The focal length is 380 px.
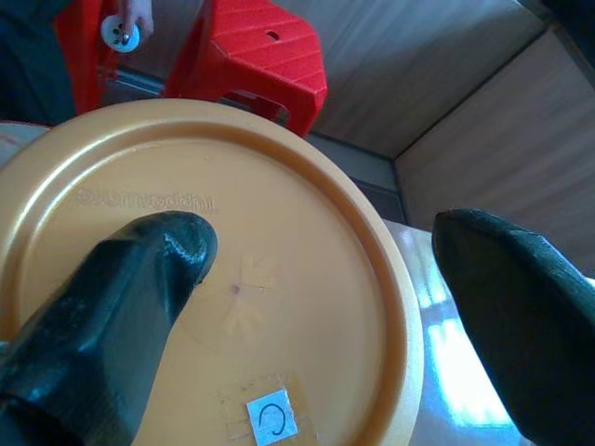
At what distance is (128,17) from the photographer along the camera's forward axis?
74.3 centimetres

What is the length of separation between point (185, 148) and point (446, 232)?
0.092m

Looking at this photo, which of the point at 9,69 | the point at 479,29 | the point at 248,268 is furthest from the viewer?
the point at 479,29

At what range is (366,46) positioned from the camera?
1107 mm

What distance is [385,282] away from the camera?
0.455 ft

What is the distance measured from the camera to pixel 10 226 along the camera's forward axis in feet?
0.301

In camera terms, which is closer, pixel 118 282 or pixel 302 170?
pixel 118 282

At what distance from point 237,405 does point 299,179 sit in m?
0.086

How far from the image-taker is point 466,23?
3.458 feet

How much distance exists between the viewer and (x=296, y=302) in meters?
0.122

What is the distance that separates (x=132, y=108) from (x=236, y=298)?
7.3 cm

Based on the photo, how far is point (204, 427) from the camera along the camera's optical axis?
0.304ft

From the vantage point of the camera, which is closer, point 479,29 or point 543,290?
point 543,290

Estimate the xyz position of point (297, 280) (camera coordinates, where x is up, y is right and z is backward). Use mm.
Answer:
(-21, 0, -126)

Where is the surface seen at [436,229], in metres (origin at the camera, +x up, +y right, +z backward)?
(-0.004, 0.041, -0.110)

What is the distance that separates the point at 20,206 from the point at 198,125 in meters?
0.060

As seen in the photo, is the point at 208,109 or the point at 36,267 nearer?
the point at 36,267

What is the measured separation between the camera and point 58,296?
0.192 ft

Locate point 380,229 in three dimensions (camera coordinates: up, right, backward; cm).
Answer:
(-0.5, 3.3, -14.9)

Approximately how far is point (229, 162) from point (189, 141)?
0.016m

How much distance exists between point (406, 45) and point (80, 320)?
1.229m

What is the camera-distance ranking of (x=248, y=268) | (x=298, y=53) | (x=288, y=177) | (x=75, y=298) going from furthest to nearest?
(x=298, y=53) → (x=288, y=177) → (x=248, y=268) → (x=75, y=298)

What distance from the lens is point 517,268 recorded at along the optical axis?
69 millimetres
